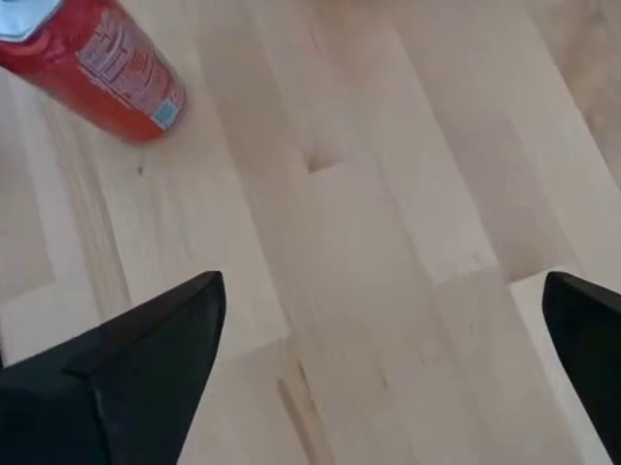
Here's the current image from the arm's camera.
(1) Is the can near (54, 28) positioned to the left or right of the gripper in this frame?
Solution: My answer: left.
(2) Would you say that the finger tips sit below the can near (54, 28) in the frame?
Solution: Yes.
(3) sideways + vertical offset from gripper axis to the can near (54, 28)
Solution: Move the gripper 14.6 centimeters to the left and 6.9 centimeters up.
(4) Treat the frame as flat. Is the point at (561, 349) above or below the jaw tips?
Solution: In the frame, the point at (561, 349) is below the jaw tips.
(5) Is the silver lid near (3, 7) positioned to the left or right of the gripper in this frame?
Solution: My answer: left.
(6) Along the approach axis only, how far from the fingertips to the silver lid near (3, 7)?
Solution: Approx. 12.1 centimeters.
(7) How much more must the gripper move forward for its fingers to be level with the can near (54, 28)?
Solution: Roughly 12.2 centimeters.
